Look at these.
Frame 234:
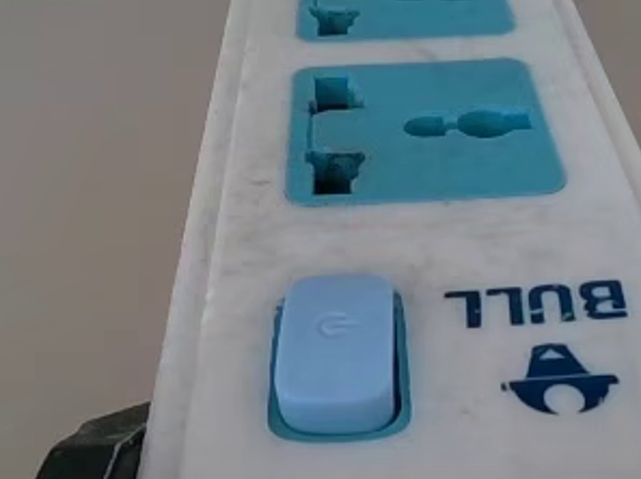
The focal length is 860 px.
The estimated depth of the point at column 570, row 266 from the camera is 3.4 inches.
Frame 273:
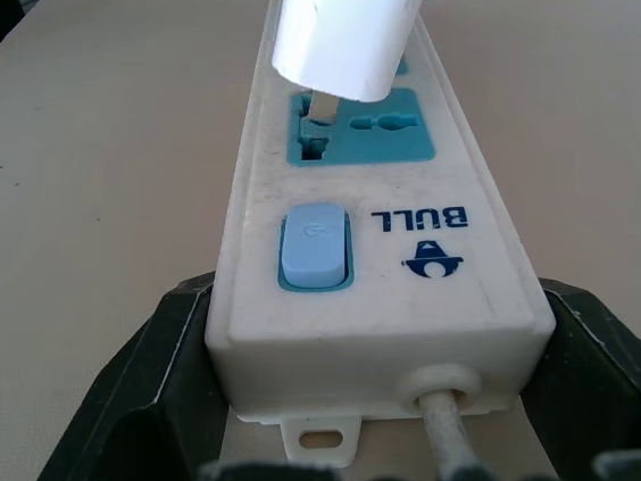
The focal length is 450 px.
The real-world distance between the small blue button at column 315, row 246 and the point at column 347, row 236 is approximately 0.3 inches.
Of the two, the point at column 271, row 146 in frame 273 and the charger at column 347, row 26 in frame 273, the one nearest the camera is the charger at column 347, row 26 in frame 273.
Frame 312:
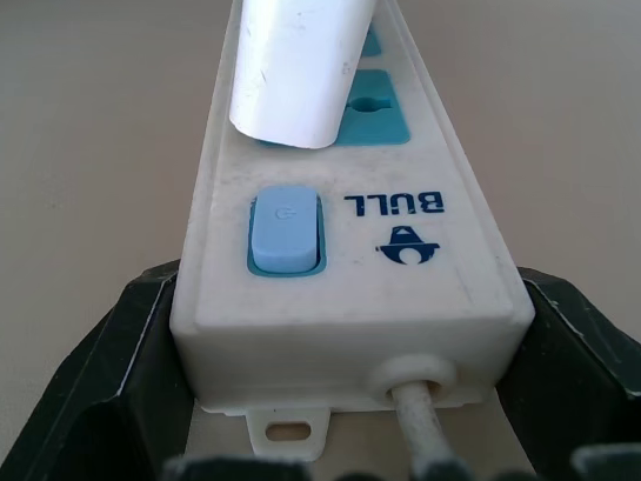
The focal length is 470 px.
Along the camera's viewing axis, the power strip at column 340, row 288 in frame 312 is 2.8 inches out.
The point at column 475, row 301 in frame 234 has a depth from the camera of 3.3 inches.
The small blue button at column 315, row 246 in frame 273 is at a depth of 3.0 inches.
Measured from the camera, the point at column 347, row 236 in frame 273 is 3.2 inches away.
